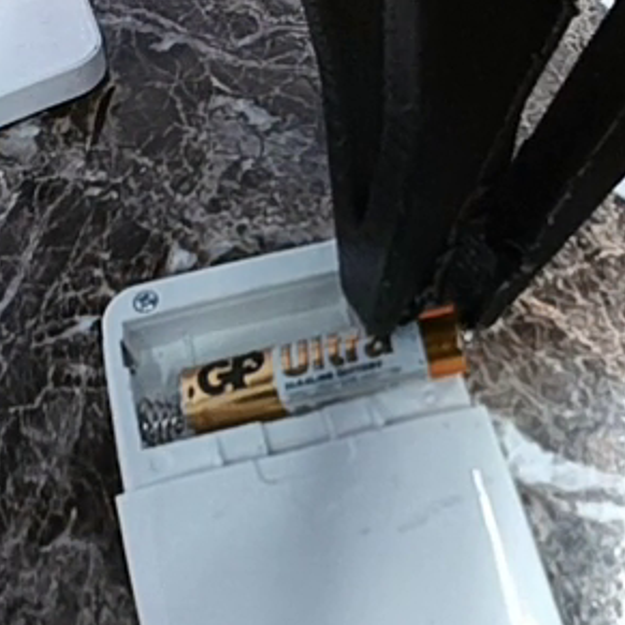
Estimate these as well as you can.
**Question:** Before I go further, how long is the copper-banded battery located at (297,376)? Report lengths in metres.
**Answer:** 0.04 m

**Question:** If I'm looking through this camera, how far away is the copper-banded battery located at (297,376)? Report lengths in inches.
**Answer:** 4 in

